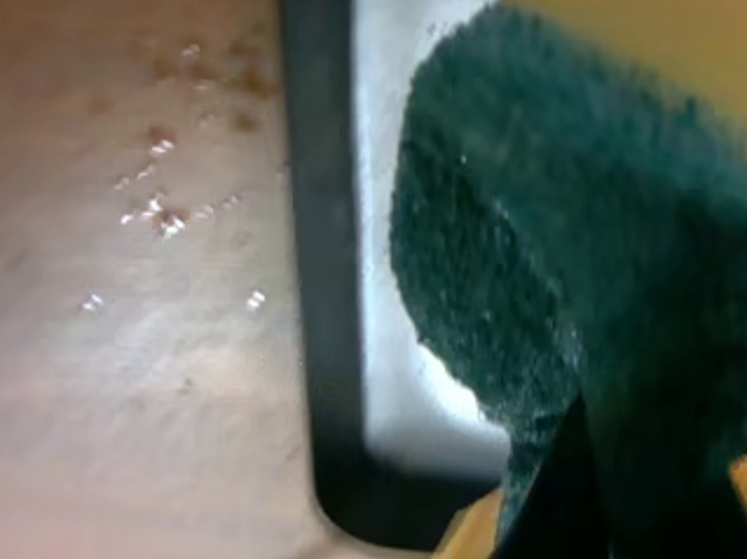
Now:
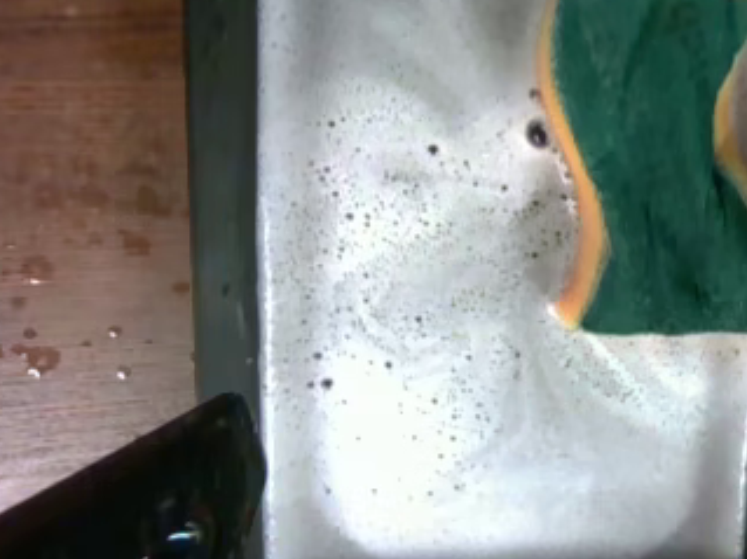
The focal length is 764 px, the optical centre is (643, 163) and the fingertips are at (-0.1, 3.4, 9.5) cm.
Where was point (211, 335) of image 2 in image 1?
[312, 218]
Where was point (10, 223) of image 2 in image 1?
[133, 91]
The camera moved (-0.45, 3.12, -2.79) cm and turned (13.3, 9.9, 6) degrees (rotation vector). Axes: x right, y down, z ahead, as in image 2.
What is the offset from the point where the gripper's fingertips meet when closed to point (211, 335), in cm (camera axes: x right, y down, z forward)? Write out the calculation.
In image 1: (312, 218)
Lens distortion: small
Without the rotation = (312, 218) rotated by (-13.3, -9.9, -6) degrees = (136, 467)
Shift in y = 467 − 335 = 132 px
Pixels from centre = 467 − 163 = 304 px
Depth = (focal length × move down − pixels from centre × move ahead) / shift = (764 × 3.12 − 304 × (-2.79)) / 132 = (2383.68 − (-848.16)) / 132 = 3231.84 / 132 = 24.5 cm
Right of the camera ≈ -14.0 cm
Down from the camera ≈ 5.6 cm
Offset = (right, down, depth) − fingertips = (-14.0, 5.6, 24.5) − (-0.1, 3.4, 9.5) = (-13.9, 2.2, 15.0) cm
Between the fingers? no
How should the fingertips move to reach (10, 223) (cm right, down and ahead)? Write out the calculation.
In image 1: (133, 91)
Lens distortion: small
Without the rotation = (133, 91) rotated by (-13.3, -9.9, -6) degrees = (-91, 343)
Shift in y = 343 − 223 = 120 px
Pixels from centre = 343 − 163 = 180 px
Depth = (focal length × move down − pixels from centre × move ahead) / shift = (764 × 3.12 − 180 × (-2.79)) / 120 = (2383.68 − (-502.2)) / 120 = 2885.88 / 120 = 24.0 cm
Right of the camera ≈ -20.2 cm
Down from the camera ≈ 1.9 cm
Offset = (right, down, depth) − fingertips = (-20.2, 1.9, 24.0) − (-0.1, 3.4, 9.5) = (-20.1, -1.5, 14.5) cm
Between the fingers? no
